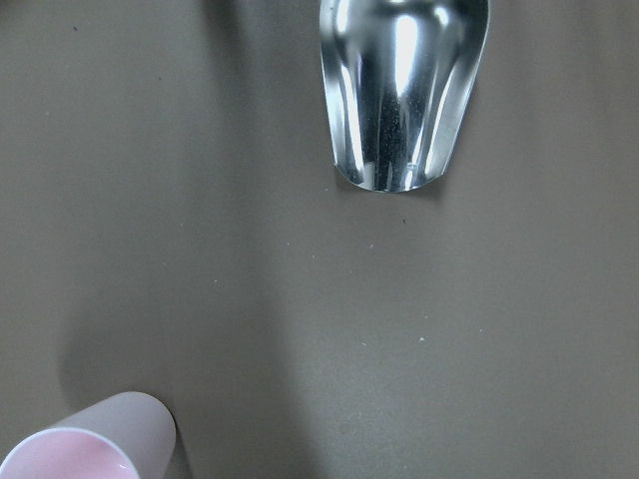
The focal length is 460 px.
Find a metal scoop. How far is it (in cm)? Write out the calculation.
Location: (404, 90)
Endpoints: (324, 96), (469, 96)
Size in the image = 469 − 324 = 145 px
Real size ≈ 8.6 cm
Distance = focal length × real size / size in the image = 460 × 8.6 / 145 = 27.3 cm
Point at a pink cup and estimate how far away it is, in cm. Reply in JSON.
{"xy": [86, 450], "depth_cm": 29.5}
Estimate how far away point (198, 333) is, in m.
0.310
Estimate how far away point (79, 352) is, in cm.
31.2
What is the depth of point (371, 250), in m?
0.306
